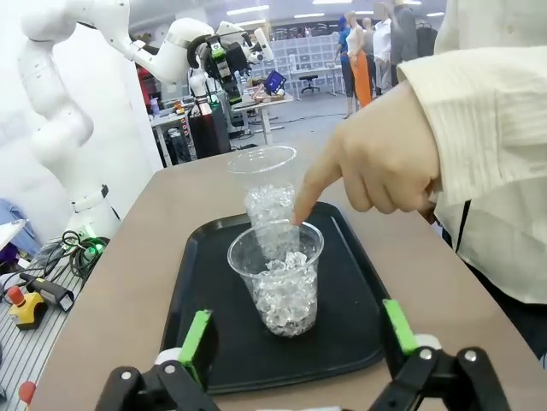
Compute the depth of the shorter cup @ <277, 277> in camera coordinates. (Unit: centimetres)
26.8 centimetres
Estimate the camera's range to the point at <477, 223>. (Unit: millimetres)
398 millimetres
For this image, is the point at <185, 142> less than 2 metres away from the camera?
no
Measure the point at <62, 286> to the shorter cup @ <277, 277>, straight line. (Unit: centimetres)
67.5 centimetres
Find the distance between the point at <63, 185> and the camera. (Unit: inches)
28.2 inches
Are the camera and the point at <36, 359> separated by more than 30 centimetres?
yes
